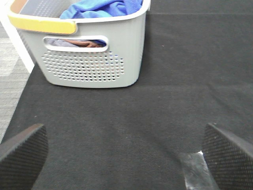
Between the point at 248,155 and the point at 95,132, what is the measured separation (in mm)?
342

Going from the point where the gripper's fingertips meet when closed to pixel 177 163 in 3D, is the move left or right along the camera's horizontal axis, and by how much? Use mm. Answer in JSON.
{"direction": "right", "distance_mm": 92}

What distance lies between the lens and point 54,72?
43.8 centimetres

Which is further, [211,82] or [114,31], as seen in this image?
[211,82]

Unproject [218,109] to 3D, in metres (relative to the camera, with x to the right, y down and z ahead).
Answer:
(0.198, 0.050, 0.423)

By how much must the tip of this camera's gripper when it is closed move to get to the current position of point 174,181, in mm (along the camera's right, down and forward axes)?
(82, 129, 213)

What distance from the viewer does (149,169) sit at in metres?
0.35

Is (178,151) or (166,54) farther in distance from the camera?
(166,54)

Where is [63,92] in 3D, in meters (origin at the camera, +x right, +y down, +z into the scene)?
(-0.149, 0.016, 0.472)

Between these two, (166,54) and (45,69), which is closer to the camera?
(45,69)

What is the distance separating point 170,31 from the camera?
24.47 inches

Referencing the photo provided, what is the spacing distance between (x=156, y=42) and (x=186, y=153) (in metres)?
0.34

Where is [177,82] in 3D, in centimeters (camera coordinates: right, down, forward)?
(12.6, -0.9, 47.9)

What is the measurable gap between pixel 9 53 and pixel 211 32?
167.5 cm

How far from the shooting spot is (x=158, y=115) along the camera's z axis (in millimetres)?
420

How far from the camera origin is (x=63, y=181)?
34.0 centimetres

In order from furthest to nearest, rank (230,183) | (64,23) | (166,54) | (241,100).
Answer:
(166,54)
(241,100)
(64,23)
(230,183)

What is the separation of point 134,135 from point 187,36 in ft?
1.21

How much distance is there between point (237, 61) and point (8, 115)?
4.327 feet

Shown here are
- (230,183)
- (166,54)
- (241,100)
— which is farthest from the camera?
(166,54)

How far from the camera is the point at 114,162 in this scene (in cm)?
35.7

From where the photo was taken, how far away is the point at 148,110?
1.405 feet

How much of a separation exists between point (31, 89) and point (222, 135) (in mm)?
473

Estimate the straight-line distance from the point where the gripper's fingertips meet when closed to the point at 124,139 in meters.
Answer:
0.28

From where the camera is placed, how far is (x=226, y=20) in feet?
2.12

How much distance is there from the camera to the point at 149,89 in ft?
1.54

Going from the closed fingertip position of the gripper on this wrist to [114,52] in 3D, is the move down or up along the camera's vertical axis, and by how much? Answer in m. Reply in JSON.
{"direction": "up", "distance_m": 0.098}
